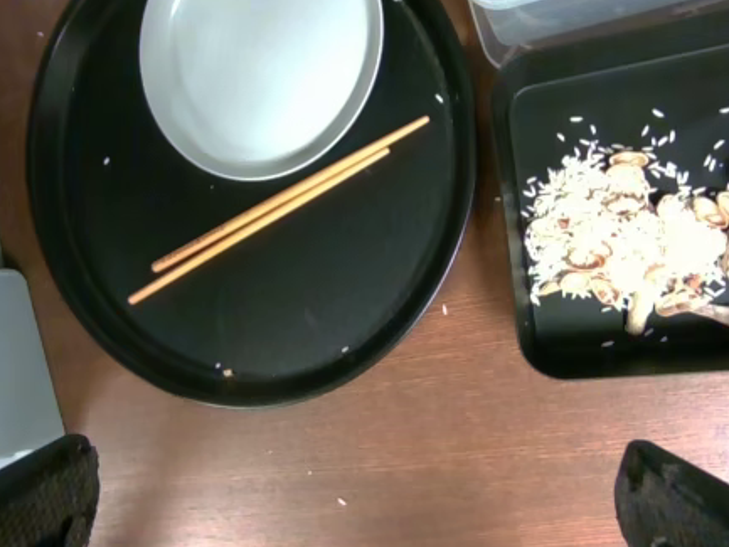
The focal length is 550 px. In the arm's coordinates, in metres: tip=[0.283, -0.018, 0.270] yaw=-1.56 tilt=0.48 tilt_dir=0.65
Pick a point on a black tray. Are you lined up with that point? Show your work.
Black tray: at (300, 307)
Going straight down, the gripper lands at: (482, 301)
Gap right in the picture ≈ -0.130 m
Gap up in the picture ≈ -0.009 m
Picture right, in the arm's axes = (cos(yaw), sin(yaw)) = (cos(-1.56), sin(-1.56)) = (0.011, -1.000)
Picture up, in the arm's axes = (-sin(yaw), cos(yaw)) = (1.000, 0.011)
Move = gap right * picture right + gap up * picture up = -0.130 * (0.011, -1.000) + (-0.009) * (1.000, 0.011) = (-0.010, 0.130) m
Target = tip + move = (0.283, -0.018) + (-0.010, 0.130) = (0.273, 0.112) m
Distance to move = sqrt((-0.010)^2 + 0.130^2) = 0.130 m
Lined up (within 0.02 m)? 0.130 >= 0.02, so no
